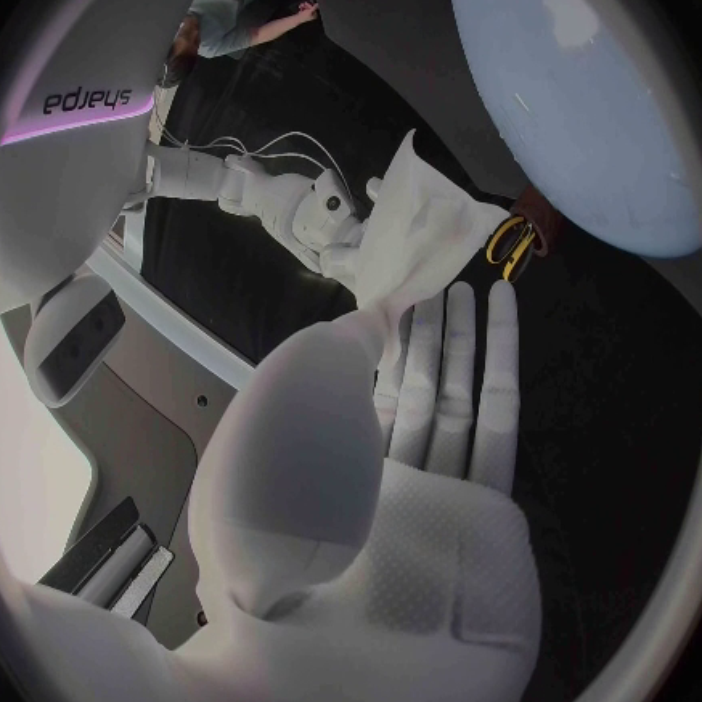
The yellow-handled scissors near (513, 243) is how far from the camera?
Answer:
26.9 cm.
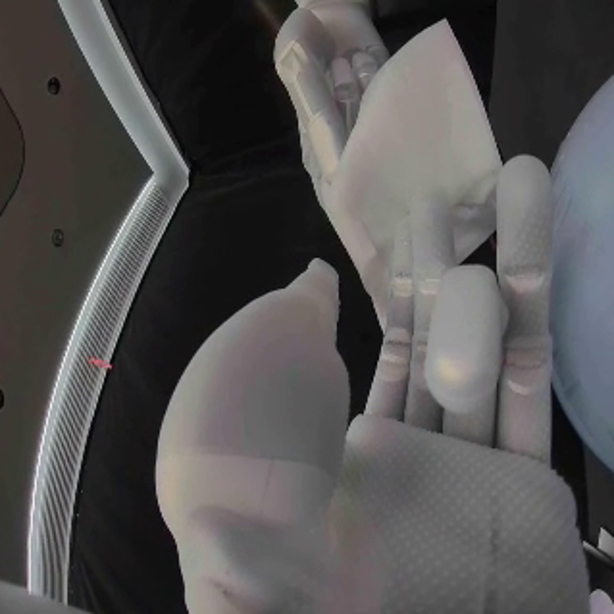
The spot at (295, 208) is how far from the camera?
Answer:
105.8 cm.
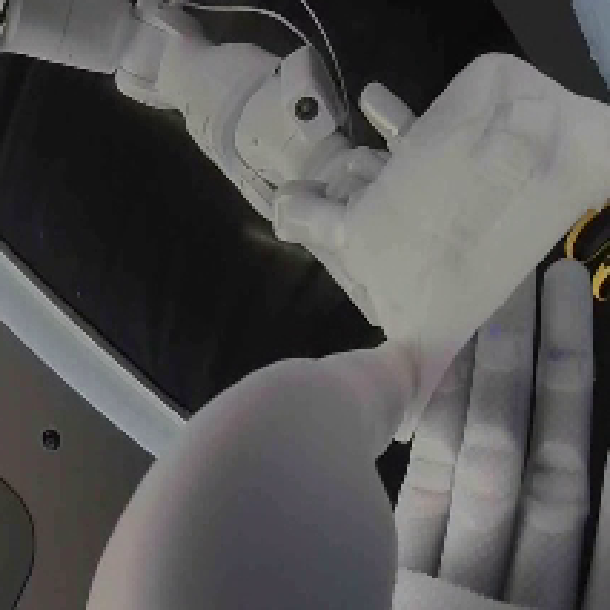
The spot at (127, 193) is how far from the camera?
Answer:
122.3 cm.
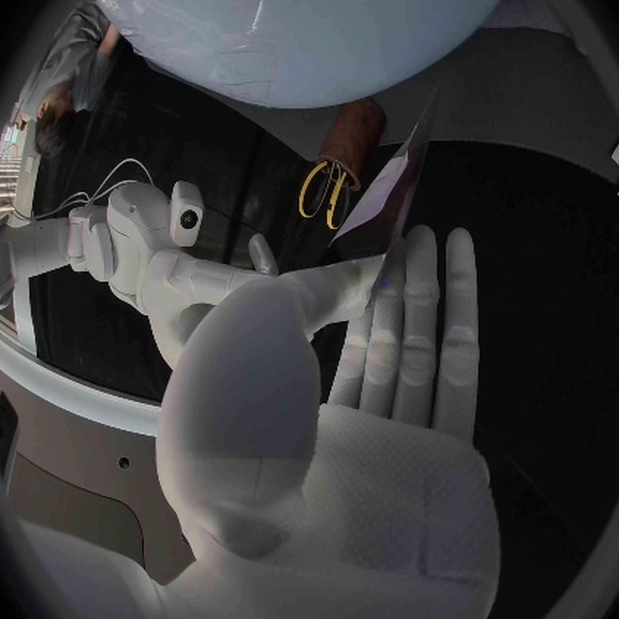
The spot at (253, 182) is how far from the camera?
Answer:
98.6 cm.
